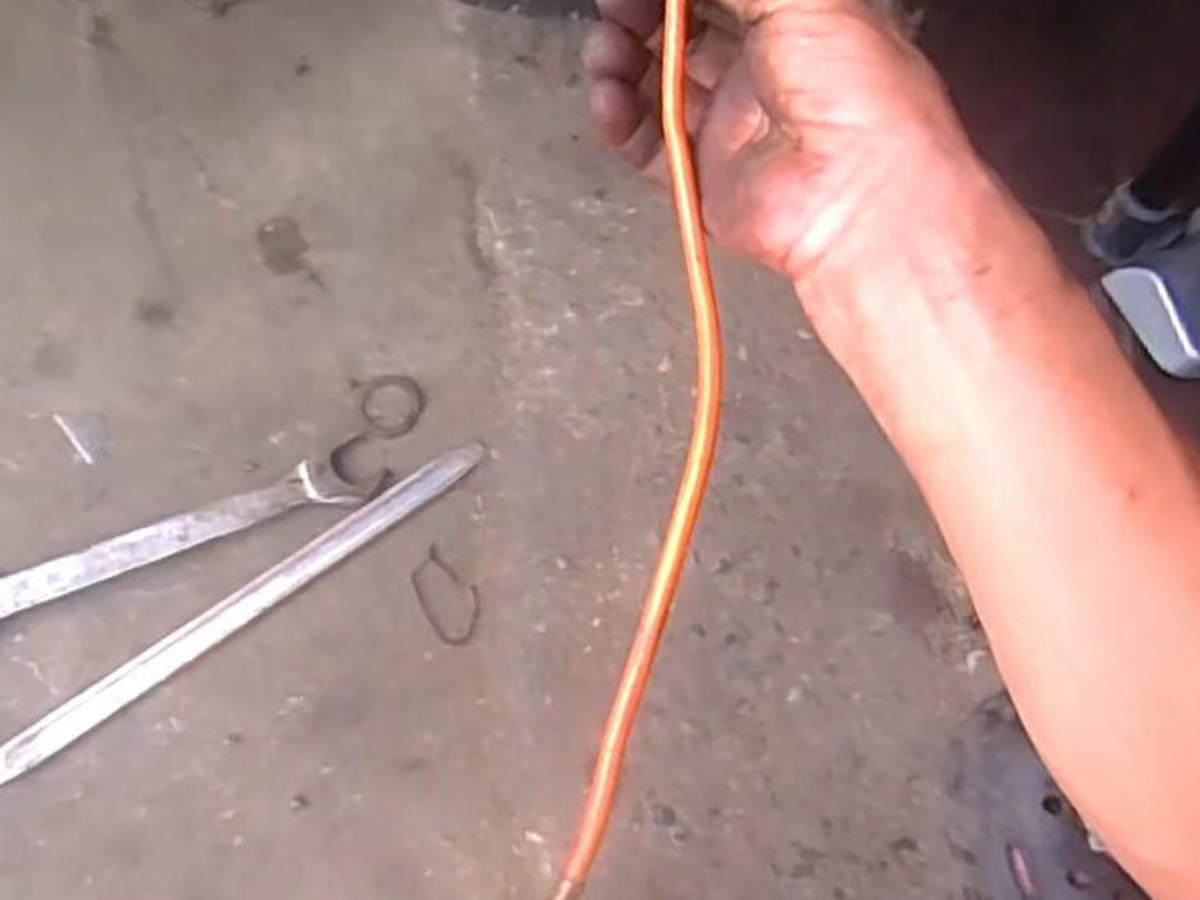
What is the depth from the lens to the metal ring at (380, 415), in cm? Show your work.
Edge pixels: (359, 406), (426, 406)
Real size parallel to the image plane ≈ 3.8 cm
Size in the image = 426 − 359 = 67 px
Focal length ≈ 1000 px
Distance from the camera = focal length × real size / size in the image = 1000 × 3.8 / 67 = 56.7 cm
